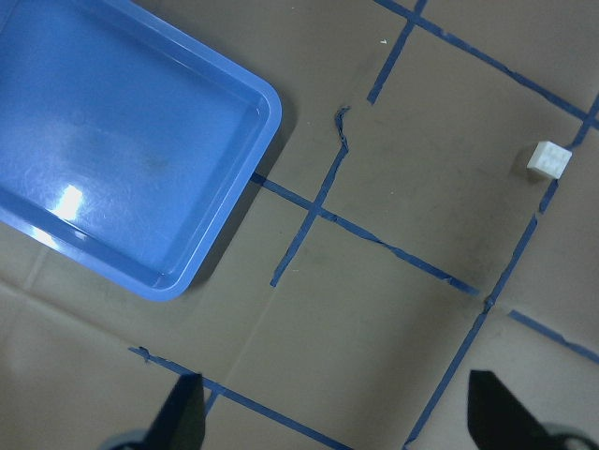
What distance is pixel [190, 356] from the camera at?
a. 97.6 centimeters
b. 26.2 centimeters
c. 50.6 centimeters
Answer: c
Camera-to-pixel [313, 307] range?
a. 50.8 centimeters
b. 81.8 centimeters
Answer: a
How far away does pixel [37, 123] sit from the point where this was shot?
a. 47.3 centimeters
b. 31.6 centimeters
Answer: a
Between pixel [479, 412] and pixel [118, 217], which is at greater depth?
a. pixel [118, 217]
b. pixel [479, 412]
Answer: a
